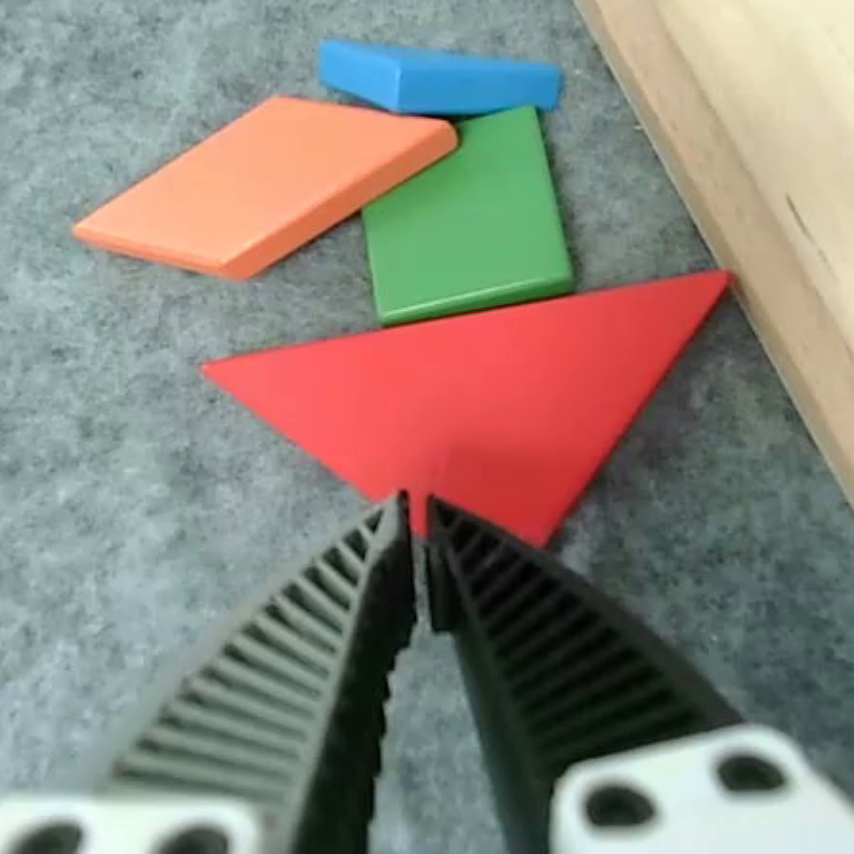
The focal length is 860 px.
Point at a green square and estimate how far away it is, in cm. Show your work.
Pixel: (465, 237)
Edges: (367, 239), (555, 197)
Span in the image = √((555 − 367)² + (239 − 197)²) = 193 px
True span ≈ 3.6 cm
Depth = focal length × true span ÷ span in the image = 860 × 3.6 ÷ 193 = 16.0 cm
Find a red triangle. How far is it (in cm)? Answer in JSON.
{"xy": [495, 409], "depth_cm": 15.0}
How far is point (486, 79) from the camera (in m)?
0.162
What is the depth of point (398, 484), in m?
0.147
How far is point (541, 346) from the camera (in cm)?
15.2
